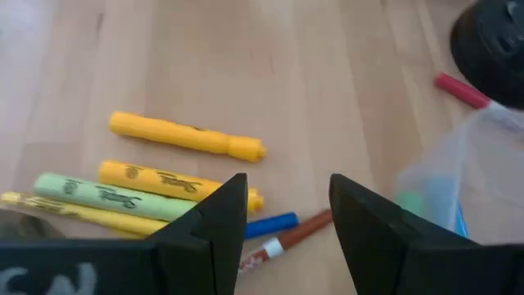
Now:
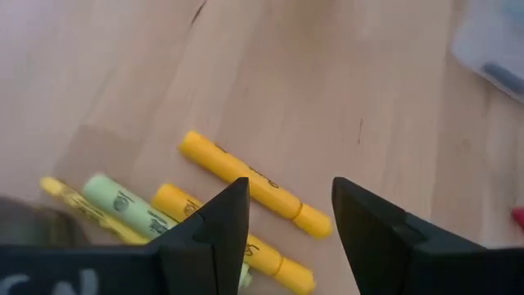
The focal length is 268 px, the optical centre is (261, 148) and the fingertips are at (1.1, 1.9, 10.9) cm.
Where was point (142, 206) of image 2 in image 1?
[90, 184]
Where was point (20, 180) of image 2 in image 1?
out of view
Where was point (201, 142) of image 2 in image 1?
[126, 118]
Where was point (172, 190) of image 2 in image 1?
[112, 164]
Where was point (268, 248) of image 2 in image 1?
[212, 183]
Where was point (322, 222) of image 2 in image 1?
[251, 146]
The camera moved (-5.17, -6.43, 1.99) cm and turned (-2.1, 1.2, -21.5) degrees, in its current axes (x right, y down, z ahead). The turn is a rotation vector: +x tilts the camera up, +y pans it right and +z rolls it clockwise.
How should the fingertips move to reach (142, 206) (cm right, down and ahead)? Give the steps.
In image 1: (90, 184)
Lens distortion: small
With the camera's turn undone = (90, 184) rotated by (2.1, -1.2, 21.5) degrees = (83, 108)
Parallax in y = 108 - 206 = -98 px
Pixels from centre = 108 - 148 = -40 px
Depth = (focal length * move down - pixels from centre * move ahead) / parallax = (268 * (-6.43) - (-40) * 1.99) / (-98) = (-1723.24 - (-79.6)) / (-98) = -1643.64 / (-98) = 16.8 cm
Right of the camera = (x - centre x) * depth / focal length = (142 - 261) * 16.8 / 268 = -7.5 cm
Down from the camera = (y - centre y) * depth / focal length = (206 - 148) * 16.8 / 268 = 3.6 cm
Offset = (right, down, depth) - fingertips = (-7.5, 3.6, 16.8) - (1.1, 1.9, 10.9) = (-8.6, 1.7, 5.9) cm
Between the fingers? no
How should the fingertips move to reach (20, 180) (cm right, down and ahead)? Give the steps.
In image 1: out of view, so can't triangulate
Depth: about 16.0 cm
Right of the camera: about -14.6 cm
Down from the camera: about 2.0 cm
Offset = (right, down, depth) - fingertips = (-14.6, 2.0, 16.0) - (1.1, 1.9, 10.9) = (-15.7, 0.1, 5.1) cm
Between the fingers? no
